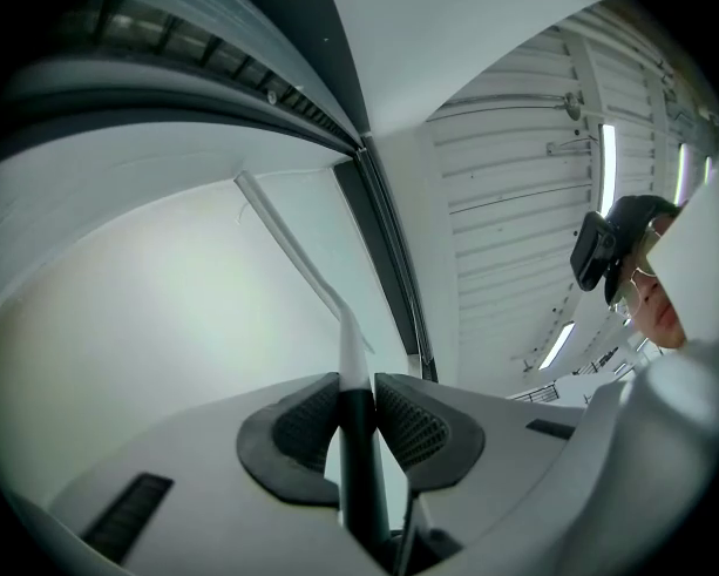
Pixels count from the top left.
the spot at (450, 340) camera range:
1.99 m
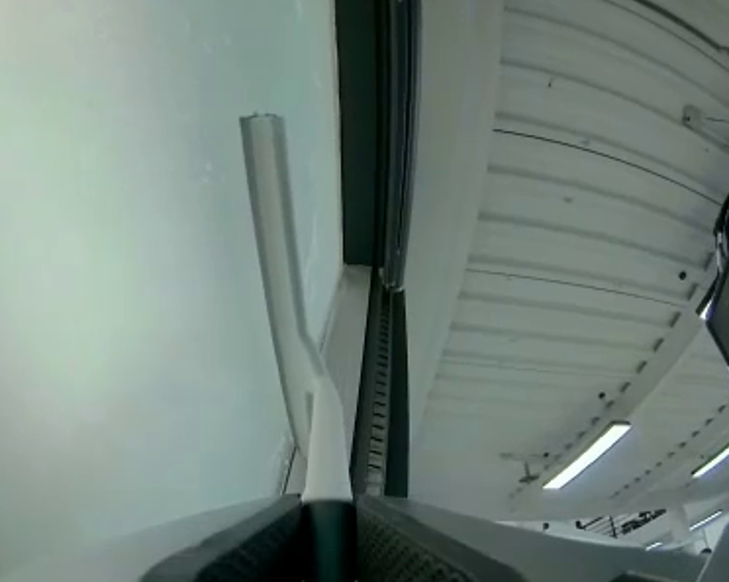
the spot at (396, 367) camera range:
0.36 m
